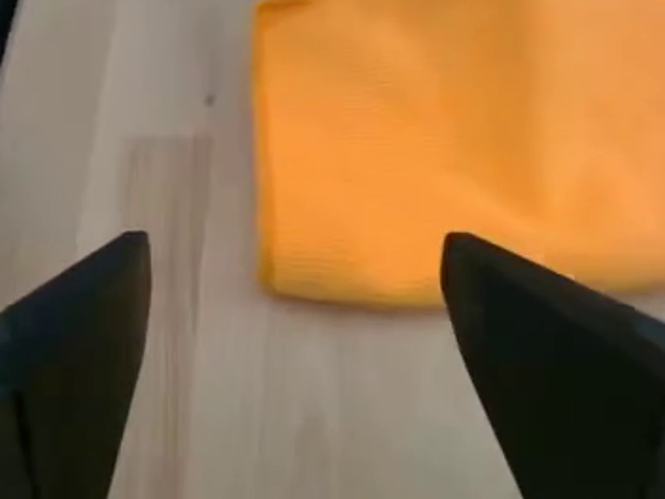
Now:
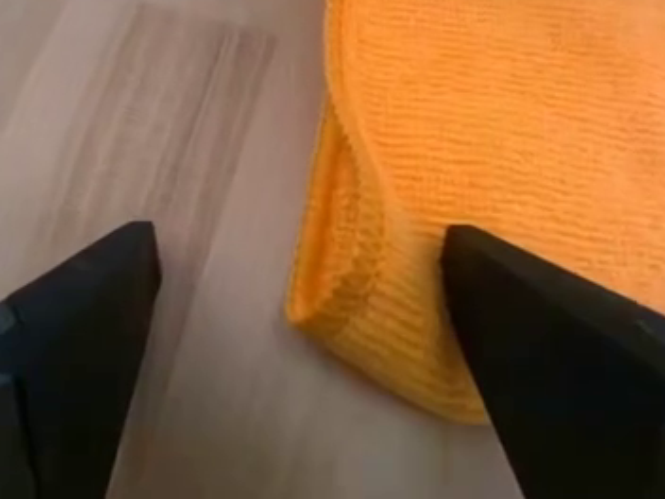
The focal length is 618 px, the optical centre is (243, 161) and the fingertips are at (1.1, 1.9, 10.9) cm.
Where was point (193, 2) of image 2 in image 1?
[162, 128]
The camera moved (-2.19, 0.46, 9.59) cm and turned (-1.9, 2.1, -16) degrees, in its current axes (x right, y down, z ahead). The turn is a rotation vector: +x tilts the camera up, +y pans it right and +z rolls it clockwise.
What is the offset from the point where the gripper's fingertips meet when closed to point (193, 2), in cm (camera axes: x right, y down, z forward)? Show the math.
Match in image 1: (162, 128)
Lens distortion: small
Without the rotation = (162, 128) rotated by (1.9, -2.1, 16) degrees = (154, 83)
Shift in y = 83 - 2 = 81 px
Pixels from centre = 83 - 161 = -78 px
Depth = (focal length * move down - pixels from centre * move ahead) / shift = (618 * 0.46 - (-78) * 9.59) / 81 = (284.28 - (-748.02)) / 81 = 1032.3 / 81 = 12.7 cm
Right of the camera = (x - centre x) * depth / focal length = (193 - 243) * 12.7 / 618 = -1.0 cm
Down from the camera = (y - centre y) * depth / focal length = (2 - 161) * 12.7 / 618 = -3.3 cm
From the fingertips = (right, down, depth) - fingertips = (-1.0, -3.3, 12.7) - (1.1, 1.9, 10.9) = (-2.1, -5.2, 1.8) cm
Is that point where the fingertips would close? no
